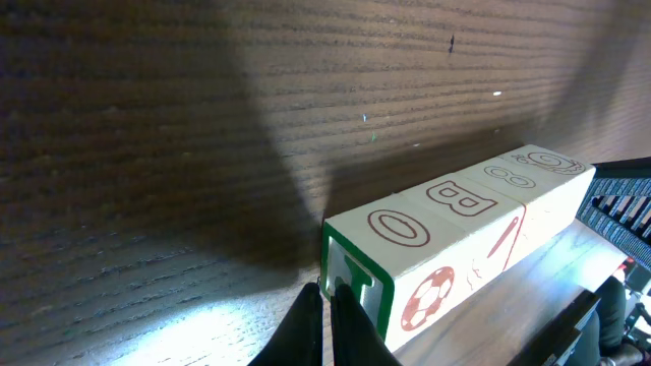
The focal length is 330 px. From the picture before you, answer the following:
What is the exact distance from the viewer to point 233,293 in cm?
8.7

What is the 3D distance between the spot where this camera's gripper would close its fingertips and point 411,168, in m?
0.051

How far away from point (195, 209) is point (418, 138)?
7.1 cm

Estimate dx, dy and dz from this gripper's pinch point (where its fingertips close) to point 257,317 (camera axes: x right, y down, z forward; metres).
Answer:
(-0.019, 0.005, 0.001)

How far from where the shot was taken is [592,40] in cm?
15.8

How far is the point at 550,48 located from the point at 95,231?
16.9cm

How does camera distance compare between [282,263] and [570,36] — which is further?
[570,36]

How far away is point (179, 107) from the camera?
0.061 m

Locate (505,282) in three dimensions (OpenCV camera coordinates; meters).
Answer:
(0.125, 0.069, 0.231)

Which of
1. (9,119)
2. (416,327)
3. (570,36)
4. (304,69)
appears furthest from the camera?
(570,36)

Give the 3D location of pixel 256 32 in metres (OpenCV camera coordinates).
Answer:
(-0.014, -0.029, 0.064)

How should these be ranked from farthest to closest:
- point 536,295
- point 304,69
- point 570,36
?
point 536,295 → point 570,36 → point 304,69

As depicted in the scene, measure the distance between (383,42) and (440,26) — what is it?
0.87 inches

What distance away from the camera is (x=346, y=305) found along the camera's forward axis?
78 mm

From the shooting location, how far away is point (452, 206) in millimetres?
105

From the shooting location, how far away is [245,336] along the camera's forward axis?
0.316 ft

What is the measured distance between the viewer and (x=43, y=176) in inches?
2.08

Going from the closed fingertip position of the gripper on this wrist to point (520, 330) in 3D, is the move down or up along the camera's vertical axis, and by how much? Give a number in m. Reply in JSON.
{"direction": "down", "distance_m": 0.118}

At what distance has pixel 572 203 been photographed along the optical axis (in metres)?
0.141

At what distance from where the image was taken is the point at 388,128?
9.7cm

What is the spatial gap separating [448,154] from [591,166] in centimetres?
7.1

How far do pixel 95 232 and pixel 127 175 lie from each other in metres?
0.012

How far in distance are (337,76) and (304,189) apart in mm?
29

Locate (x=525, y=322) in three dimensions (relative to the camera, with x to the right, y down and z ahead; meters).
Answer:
(0.203, 0.142, 0.335)

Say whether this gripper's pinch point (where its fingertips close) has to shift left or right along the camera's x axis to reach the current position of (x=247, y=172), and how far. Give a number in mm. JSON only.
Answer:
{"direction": "left", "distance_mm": 17}

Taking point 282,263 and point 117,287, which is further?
point 282,263
